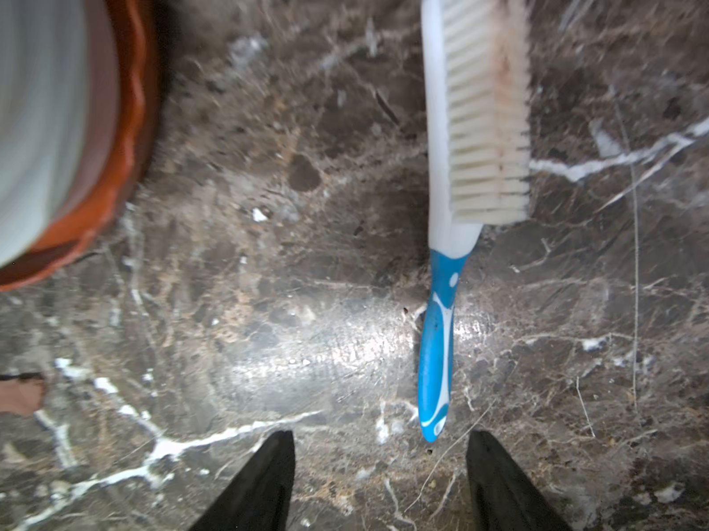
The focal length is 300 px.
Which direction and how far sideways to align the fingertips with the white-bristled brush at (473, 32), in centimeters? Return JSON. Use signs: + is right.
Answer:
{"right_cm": 3.9}
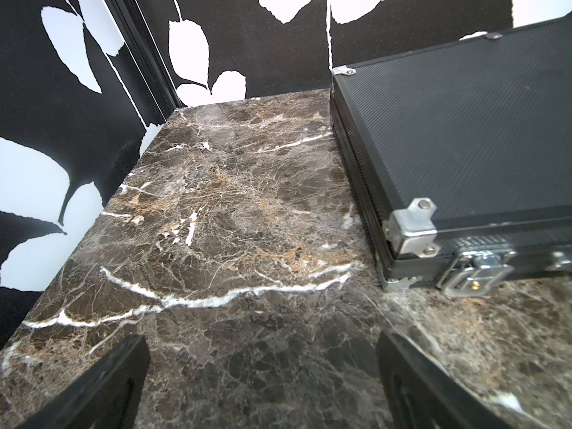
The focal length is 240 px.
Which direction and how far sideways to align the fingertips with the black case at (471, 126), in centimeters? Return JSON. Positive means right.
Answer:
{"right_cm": 14.1}
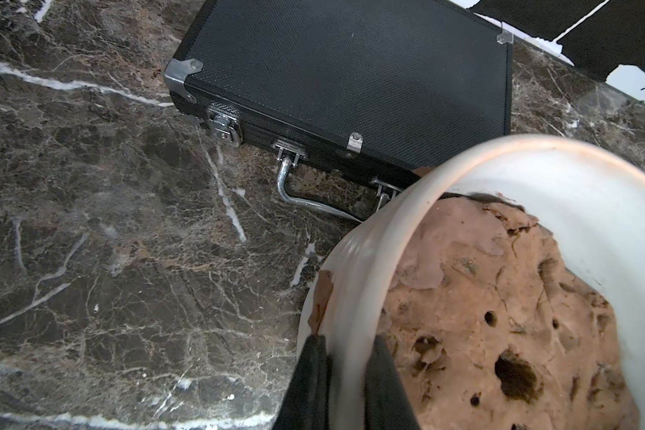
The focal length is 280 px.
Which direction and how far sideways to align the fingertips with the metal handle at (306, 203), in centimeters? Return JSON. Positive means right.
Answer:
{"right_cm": -3.5}
